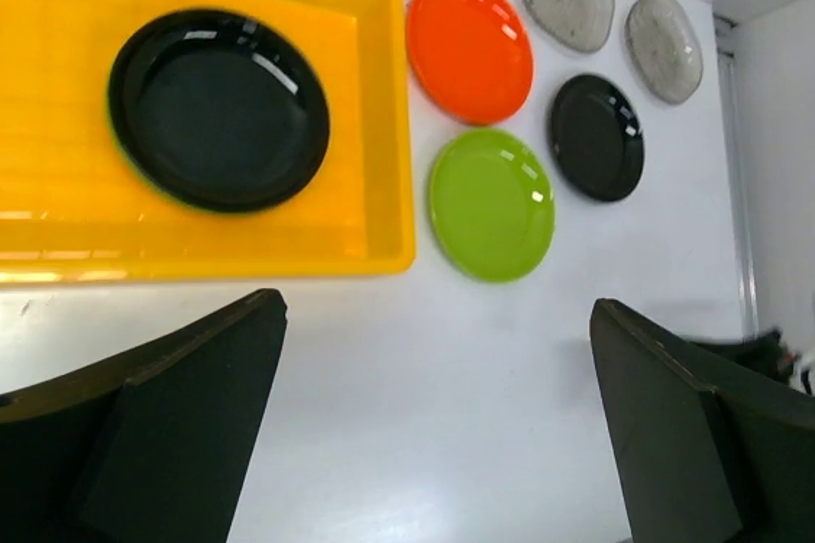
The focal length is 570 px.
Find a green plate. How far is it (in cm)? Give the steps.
Location: (491, 196)
Edges: (491, 129), (491, 281)
Span in pixels = 281 − 129 = 152 px
Actual span ≈ 14.9 cm
Distance from the camera = focal length × actual span / span in pixels = 570 × 14.9 / 152 = 55.9 cm
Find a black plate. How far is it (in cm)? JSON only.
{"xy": [217, 104], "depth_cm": 41.2}
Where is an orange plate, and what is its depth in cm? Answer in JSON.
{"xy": [472, 61], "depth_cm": 56.7}
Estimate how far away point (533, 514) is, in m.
0.55
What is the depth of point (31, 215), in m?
0.35
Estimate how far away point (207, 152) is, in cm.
40.4
